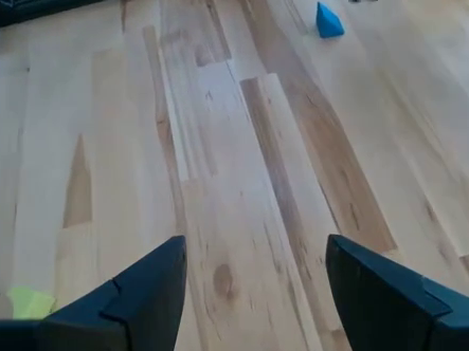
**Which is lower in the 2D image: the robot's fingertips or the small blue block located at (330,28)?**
the robot's fingertips

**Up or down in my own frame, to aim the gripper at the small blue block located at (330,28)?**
up

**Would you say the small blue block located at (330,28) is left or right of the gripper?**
right

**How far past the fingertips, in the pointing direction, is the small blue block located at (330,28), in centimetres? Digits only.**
35.4

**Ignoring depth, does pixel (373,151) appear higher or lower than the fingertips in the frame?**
higher

